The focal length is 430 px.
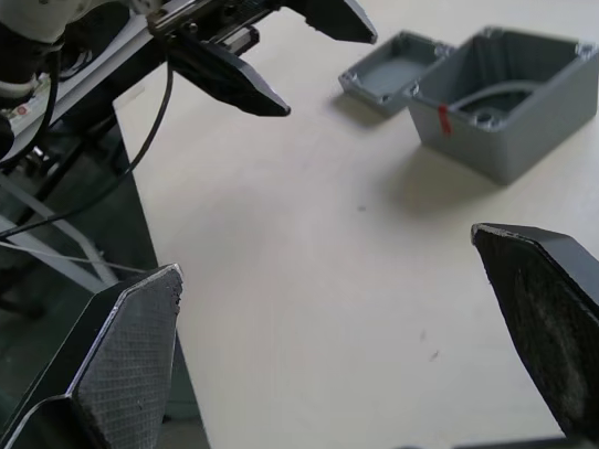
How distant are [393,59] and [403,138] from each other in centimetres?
12.7

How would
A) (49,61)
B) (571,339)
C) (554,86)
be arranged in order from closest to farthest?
(571,339) < (554,86) < (49,61)

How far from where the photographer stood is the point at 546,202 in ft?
0.75

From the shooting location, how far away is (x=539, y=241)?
79mm

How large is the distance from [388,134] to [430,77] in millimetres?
55

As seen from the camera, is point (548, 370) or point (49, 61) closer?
point (548, 370)

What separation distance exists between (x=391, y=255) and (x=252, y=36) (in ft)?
0.51

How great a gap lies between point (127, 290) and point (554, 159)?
24.5 cm

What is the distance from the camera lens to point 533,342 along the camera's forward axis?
0.265 feet

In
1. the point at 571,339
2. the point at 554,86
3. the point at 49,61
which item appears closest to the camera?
the point at 571,339

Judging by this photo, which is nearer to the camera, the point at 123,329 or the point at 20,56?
the point at 123,329

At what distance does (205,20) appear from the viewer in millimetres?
242

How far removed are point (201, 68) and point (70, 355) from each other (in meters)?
0.21

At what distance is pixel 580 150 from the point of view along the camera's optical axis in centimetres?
23.9

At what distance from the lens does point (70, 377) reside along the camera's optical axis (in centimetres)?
6.2

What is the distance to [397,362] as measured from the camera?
0.688ft

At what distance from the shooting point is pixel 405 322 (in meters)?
0.22

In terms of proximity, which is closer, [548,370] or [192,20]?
[548,370]

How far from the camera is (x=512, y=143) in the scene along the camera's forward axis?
0.777 ft

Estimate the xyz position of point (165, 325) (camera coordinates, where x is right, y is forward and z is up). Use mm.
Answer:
(-29, 92, -22)

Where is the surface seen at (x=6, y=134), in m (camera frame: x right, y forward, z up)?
(-0.213, 0.310, 0.066)

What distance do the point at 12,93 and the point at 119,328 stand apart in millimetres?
302

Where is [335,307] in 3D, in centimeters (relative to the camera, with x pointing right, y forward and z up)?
(2.1, 25.0, -4.8)
